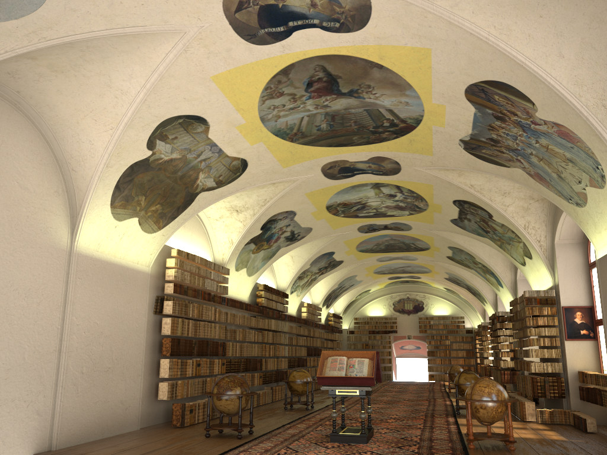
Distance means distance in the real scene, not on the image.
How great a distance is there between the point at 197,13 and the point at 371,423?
37.2 ft

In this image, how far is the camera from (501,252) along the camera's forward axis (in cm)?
2014

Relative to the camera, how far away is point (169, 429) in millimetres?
13506

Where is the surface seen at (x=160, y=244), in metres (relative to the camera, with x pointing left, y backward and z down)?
(3.92, -14.46, 0.19)

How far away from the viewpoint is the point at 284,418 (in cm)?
1591

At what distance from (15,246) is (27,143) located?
6.72 ft

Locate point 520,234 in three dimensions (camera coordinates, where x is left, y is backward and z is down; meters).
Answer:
(-6.87, -16.66, -0.10)

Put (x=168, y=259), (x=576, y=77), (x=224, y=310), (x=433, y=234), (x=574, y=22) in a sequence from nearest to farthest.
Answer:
1. (x=574, y=22)
2. (x=576, y=77)
3. (x=168, y=259)
4. (x=224, y=310)
5. (x=433, y=234)

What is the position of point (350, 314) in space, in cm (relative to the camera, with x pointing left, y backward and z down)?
(-379, -4279, 621)

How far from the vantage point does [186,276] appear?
599 inches

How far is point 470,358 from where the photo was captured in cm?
3989

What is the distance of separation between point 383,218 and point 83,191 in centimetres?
1345

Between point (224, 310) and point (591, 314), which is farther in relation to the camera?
point (224, 310)

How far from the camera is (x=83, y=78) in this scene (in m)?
9.65

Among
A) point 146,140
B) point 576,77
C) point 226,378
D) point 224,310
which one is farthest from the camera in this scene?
point 224,310

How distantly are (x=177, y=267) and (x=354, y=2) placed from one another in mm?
9038

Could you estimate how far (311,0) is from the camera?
28.0 ft

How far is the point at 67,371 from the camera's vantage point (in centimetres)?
1094

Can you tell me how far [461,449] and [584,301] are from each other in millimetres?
7422

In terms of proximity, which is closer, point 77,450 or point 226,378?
point 77,450

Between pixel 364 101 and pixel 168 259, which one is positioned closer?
pixel 364 101

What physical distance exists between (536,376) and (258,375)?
1024 cm

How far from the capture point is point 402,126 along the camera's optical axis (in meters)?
12.9
